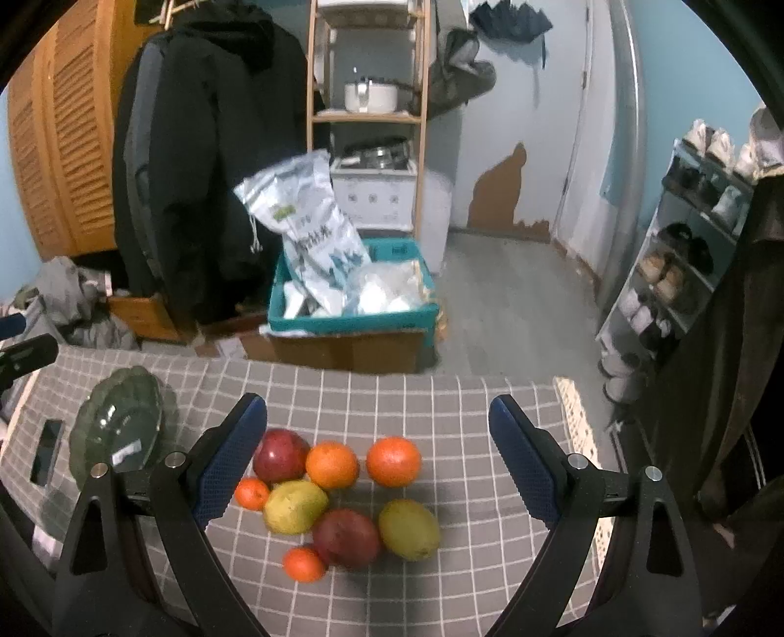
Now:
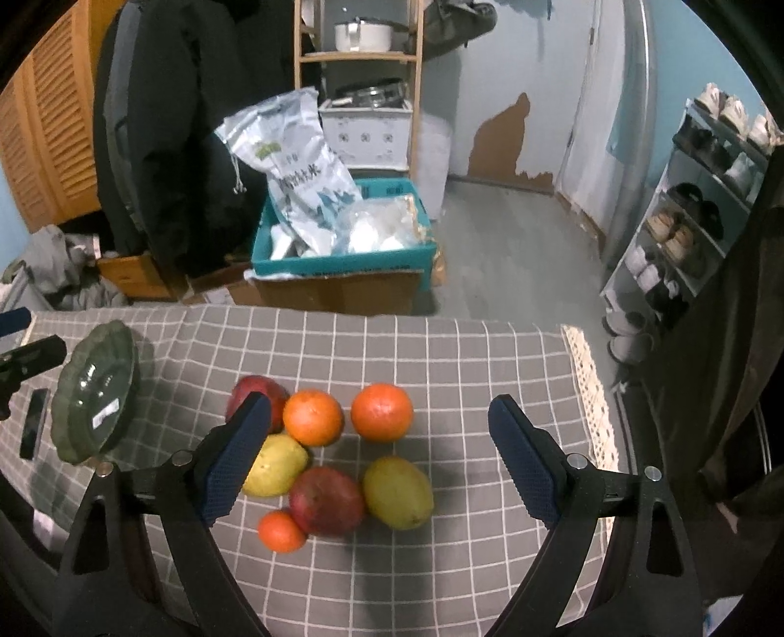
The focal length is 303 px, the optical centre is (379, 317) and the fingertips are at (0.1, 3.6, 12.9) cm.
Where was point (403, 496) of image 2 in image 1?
[413, 530]
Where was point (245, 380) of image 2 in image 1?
[270, 433]
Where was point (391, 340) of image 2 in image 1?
[400, 397]
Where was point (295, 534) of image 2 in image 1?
[316, 566]
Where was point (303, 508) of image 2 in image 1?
[325, 543]
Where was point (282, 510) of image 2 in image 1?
[305, 546]
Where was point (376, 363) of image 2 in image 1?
[387, 418]
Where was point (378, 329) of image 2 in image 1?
[388, 387]
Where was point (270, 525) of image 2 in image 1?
[294, 559]
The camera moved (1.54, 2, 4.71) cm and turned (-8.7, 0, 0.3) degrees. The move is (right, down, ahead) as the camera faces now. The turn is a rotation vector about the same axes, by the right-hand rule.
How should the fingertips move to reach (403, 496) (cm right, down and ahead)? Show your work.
In image 1: (413, 530)
Lens distortion: too large to triangulate
Estimated depth ≈ 22.9 cm
Right of the camera ≈ 2.1 cm
Down from the camera ≈ 15.5 cm
From the fingertips = (right, down, depth) - fingertips = (2.1, 15.5, 22.9) - (0.1, 3.6, 12.9) = (2.0, 11.9, 10.0) cm
Would the fingertips close on that exact spot? no
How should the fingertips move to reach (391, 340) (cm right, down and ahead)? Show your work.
In image 1: (400, 397)
Lens distortion: small
Corrected for the turn = (400, 397) rotated by (8.7, 0, -0.3) degrees = (400, 349)
Shift in x = 400 - 391 = 9 px, too small to triangulate
Estimated depth ≈ 38.4 cm
Right of the camera = (x - centre x) · depth / focal length = (391 - 379) · 38.4 / 303 = 1.5 cm
Down from the camera = (y - centre y) · depth / focal length = (340 - 317) · 38.4 / 303 = 2.9 cm
From the fingertips = (right, down, depth) - fingertips = (1.5, 2.9, 38.4) - (0.1, 3.6, 12.9) = (1.4, -0.7, 25.5) cm
Would the fingertips close on that exact spot? no
